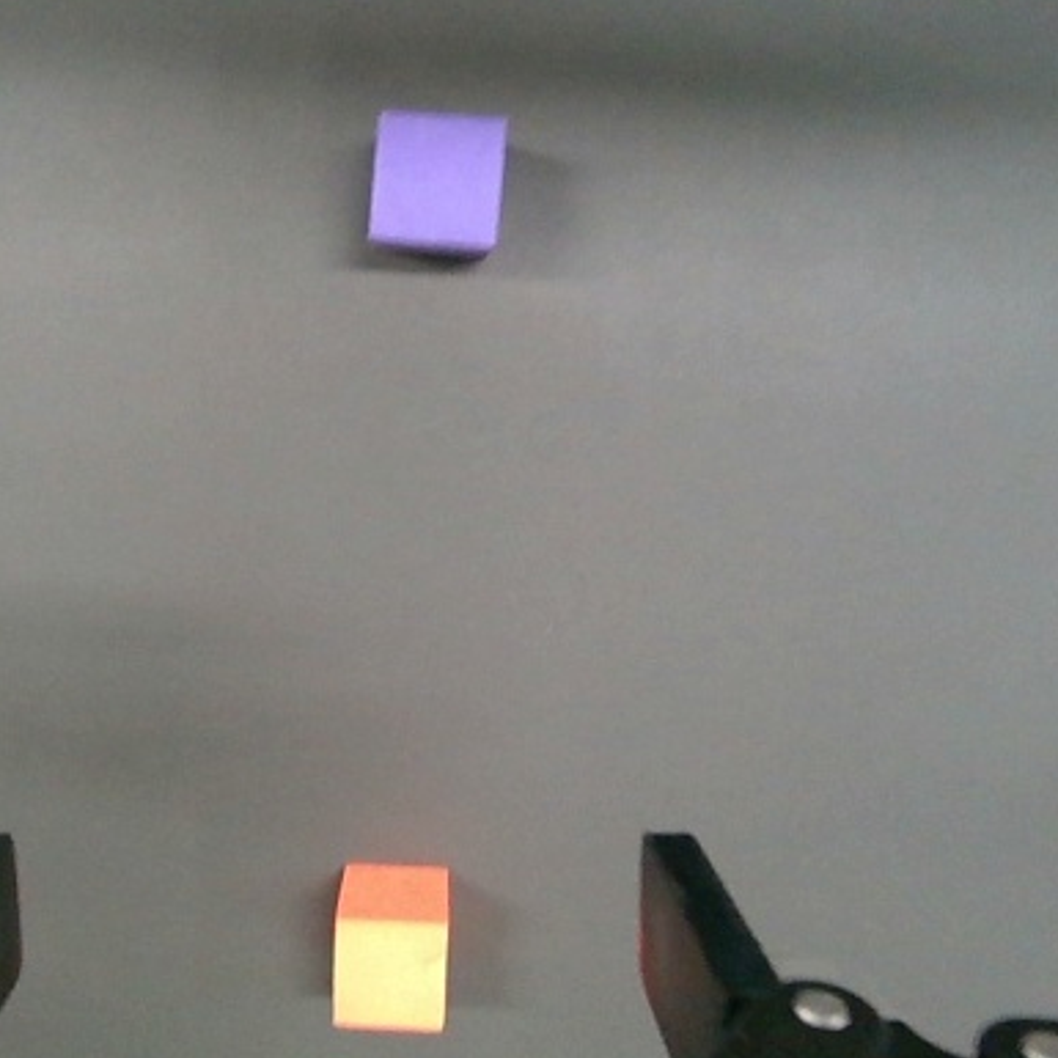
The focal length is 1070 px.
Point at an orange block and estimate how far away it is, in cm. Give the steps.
Pixel: (391, 916)
Opposite edges: (337, 946), (447, 950)
Size in pixels = sqrt((447 - 337)^2 + (950 - 946)^2) = 110 px
True size ≈ 5.8 cm
Depth = focal length * true size / size in pixels = 1070 * 5.8 / 110 = 56.4 cm
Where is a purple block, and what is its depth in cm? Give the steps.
Pixel: (441, 163)
Opposite edges: (431, 252), (443, 115)
Size in pixels = sqrt((443 - 431)^2 + (252 - 115)^2) = 138 px
True size ≈ 6.4 cm
Depth = focal length * true size / size in pixels = 1070 * 6.4 / 138 = 49.6 cm
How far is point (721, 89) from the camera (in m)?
0.550
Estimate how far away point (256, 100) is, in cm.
56.1
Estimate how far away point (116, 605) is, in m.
0.604
